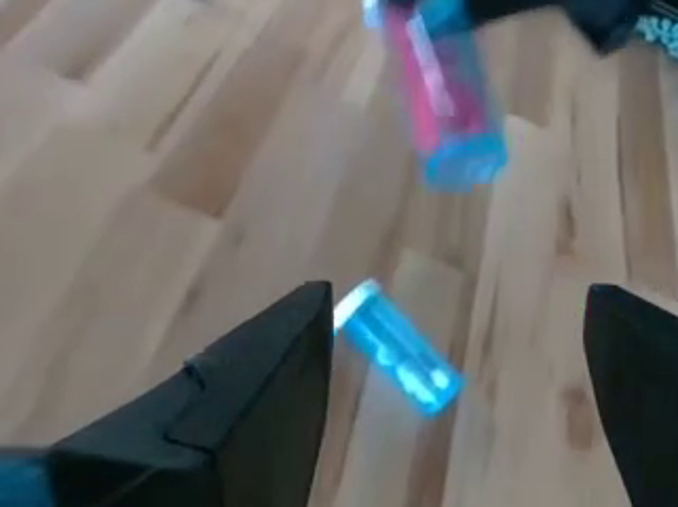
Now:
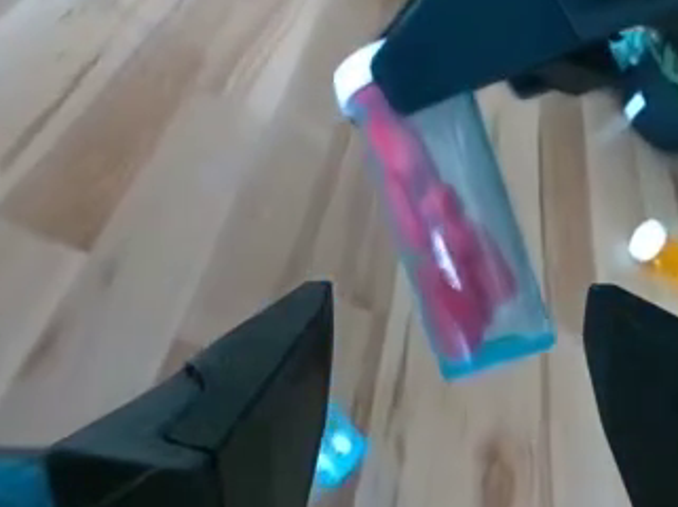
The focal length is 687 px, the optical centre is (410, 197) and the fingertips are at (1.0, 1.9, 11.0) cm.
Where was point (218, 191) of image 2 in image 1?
[324, 167]
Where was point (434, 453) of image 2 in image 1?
[523, 392]
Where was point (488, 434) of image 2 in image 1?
[573, 376]
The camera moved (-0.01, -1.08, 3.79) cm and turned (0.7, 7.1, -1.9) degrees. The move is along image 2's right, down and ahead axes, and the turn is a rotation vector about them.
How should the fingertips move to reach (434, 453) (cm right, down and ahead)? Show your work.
Same point in image 1: (523, 392)
Lens distortion: small
With the camera's turn undone = (523, 392) rotated by (-0.7, -7.1, 1.9) degrees = (431, 401)
Shift in y = 401 − 453 = -52 px
Pixels from centre = 401 − 197 = 204 px
Depth = (focal length × move down − pixels from centre × move ahead) / shift = (687 × (-1.08) − 204 × 3.79) / (-52) = (-741.96 − 773.16) / (-52) = -1515.12 / (-52) = 29.1 cm
Right of the camera = (x − centre x) × depth / focal length = (434 − 410) × 29.1 / 687 = 1.0 cm
Down from the camera = (y − centre y) × depth / focal length = (453 − 197) × 29.1 / 687 = 10.8 cm
Offset = (right, down, depth) − fingertips = (1.0, 10.8, 29.1) − (1.0, 1.9, 11.0) = (0.0, 8.9, 18.1) cm
Between the fingers? no
